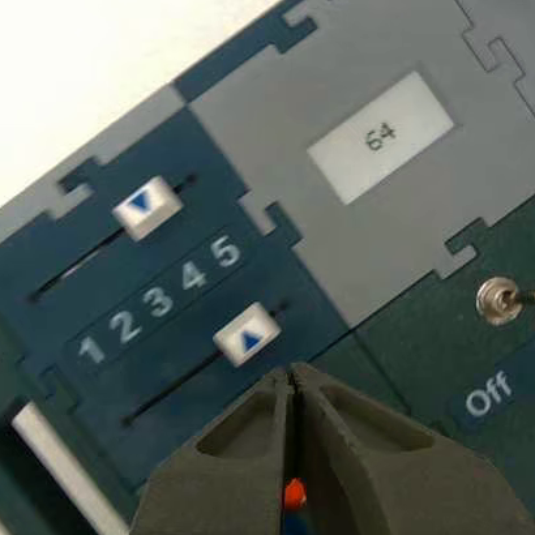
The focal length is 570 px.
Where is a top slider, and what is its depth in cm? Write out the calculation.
Position in the image: (149, 208)
Edge pixels: (124, 226), (171, 189)
Size in pixels = √((171 − 124)² + (226 − 189)²) = 60 px
Actual size ≈ 2.0 cm
Depth = focal length × actual size ÷ size in pixels = 570 × 2.0 ÷ 60 = 19.0 cm
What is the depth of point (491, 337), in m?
0.210
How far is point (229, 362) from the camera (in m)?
0.207
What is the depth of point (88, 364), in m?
0.206
